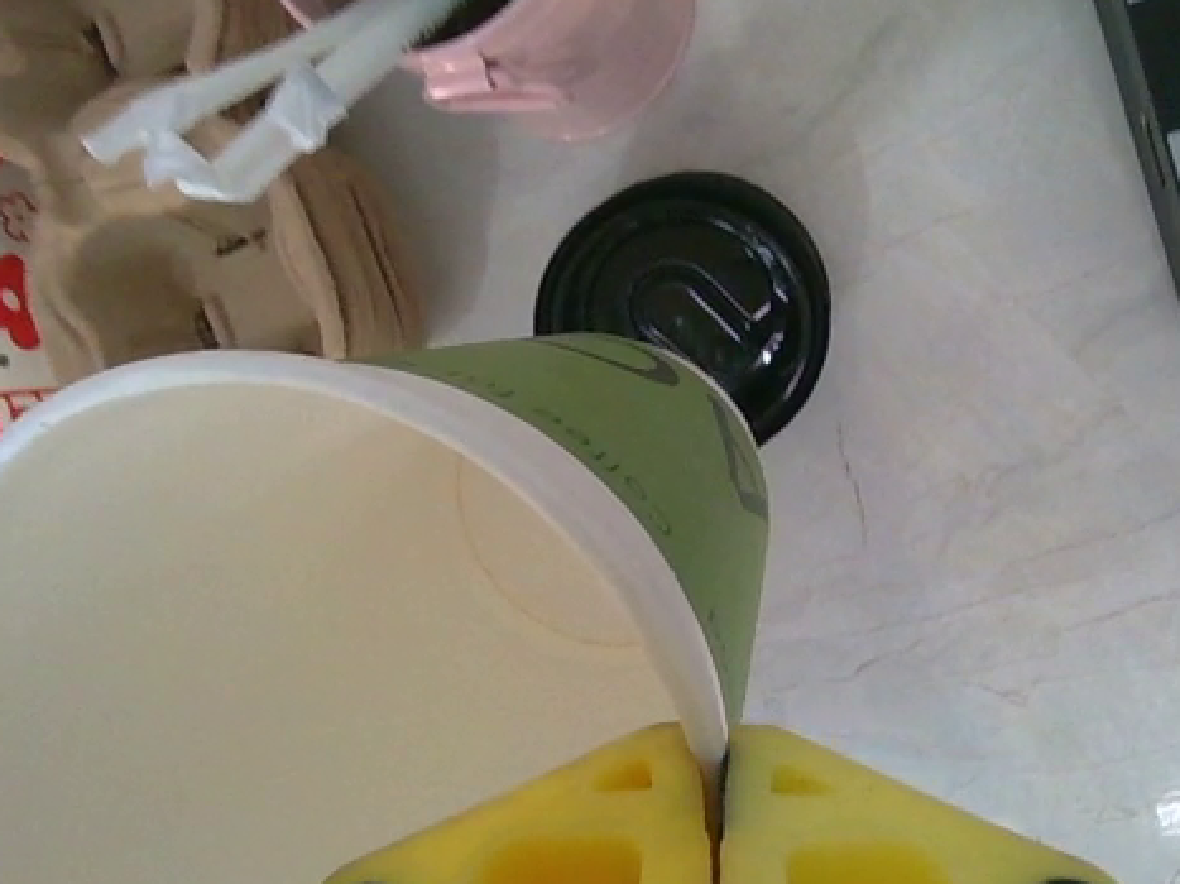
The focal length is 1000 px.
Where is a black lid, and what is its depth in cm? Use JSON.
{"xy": [688, 301], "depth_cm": 31.8}
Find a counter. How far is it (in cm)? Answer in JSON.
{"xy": [1115, 506], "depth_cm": 33.0}
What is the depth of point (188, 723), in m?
0.127
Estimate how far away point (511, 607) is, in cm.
17.5
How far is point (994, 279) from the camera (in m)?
0.335
